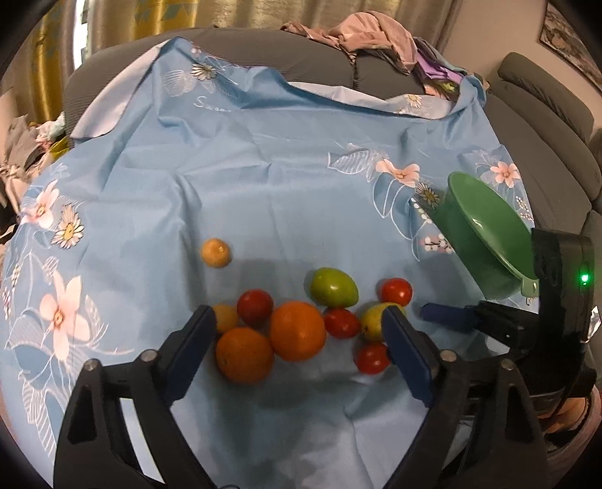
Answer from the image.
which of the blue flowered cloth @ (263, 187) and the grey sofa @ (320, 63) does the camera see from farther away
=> grey sofa
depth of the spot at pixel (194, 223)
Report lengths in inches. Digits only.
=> 8.7
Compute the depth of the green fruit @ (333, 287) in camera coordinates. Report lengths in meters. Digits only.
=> 0.185
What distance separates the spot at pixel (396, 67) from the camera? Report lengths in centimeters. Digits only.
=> 49.6
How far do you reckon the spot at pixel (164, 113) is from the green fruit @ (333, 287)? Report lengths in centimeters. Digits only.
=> 42.1
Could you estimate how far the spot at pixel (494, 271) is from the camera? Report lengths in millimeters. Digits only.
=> 188
